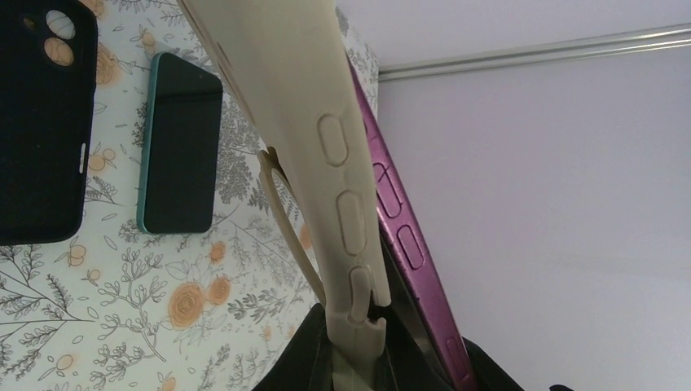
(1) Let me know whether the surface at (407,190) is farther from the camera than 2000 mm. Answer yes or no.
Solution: No.
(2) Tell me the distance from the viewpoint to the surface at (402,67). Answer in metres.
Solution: About 0.813 m from the camera.
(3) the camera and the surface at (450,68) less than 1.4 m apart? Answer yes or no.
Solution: Yes.
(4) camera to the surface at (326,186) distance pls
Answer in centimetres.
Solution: I'd say 5.5 cm.
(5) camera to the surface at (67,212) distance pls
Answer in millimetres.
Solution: It's about 218 mm away.
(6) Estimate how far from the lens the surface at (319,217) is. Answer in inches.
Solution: Its depth is about 2.2 in.
